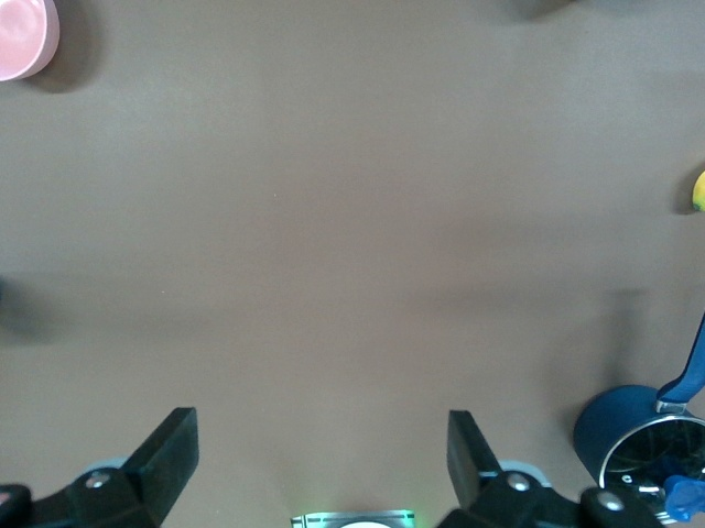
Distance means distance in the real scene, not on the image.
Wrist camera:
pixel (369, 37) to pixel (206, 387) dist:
50.7 centimeters
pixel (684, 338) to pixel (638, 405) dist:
12.2 centimeters
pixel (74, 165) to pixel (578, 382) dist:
73.2 centimeters
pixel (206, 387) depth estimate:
60.8 centimeters
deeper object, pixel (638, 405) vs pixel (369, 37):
Pixel (638, 405)
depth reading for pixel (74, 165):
52.0 centimeters
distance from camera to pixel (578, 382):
60.6 centimeters
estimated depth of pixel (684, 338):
58.7 centimeters
